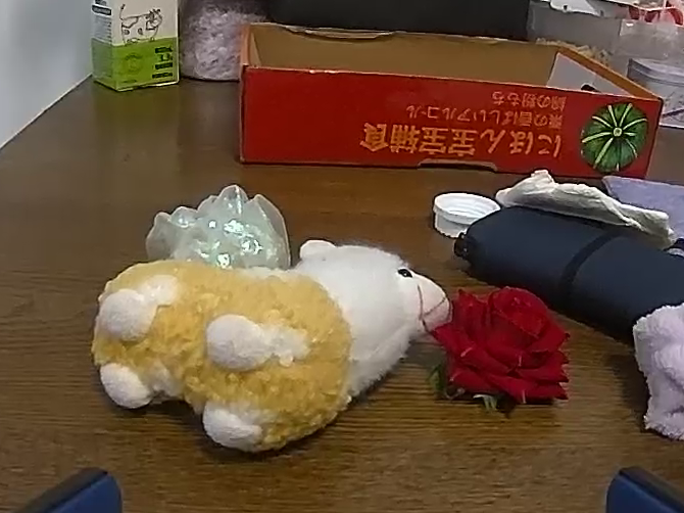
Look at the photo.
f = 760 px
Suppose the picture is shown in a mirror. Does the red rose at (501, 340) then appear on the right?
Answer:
no
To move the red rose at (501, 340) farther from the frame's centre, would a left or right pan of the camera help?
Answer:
left
